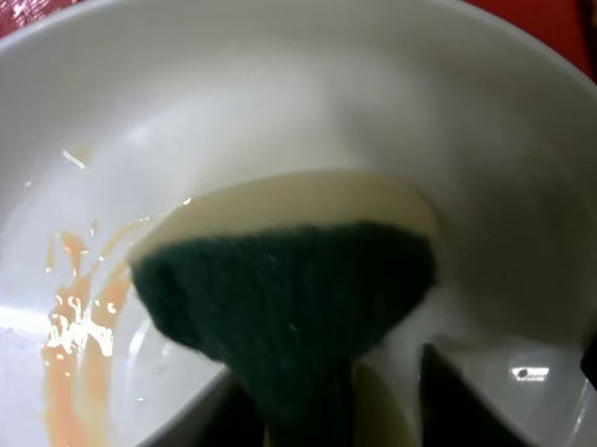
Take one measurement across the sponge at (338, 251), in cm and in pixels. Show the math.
Actual span ≈ 5.5 cm
Edge pixels: (226, 363), (407, 184)
Apparent span = √((407 − 226)² + (363 − 184)²) = 255 px
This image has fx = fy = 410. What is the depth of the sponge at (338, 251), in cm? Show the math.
Distance from the camera = focal length × actual span ÷ apparent span = 410 × 5.5 ÷ 255 = 8.8 cm
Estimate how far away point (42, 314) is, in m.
0.09
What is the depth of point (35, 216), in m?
0.08
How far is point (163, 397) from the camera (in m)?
0.10
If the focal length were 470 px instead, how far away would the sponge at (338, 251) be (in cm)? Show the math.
Distance from the camera = focal length × actual span ÷ apparent span = 470 × 5.5 ÷ 255 = 10.1 cm
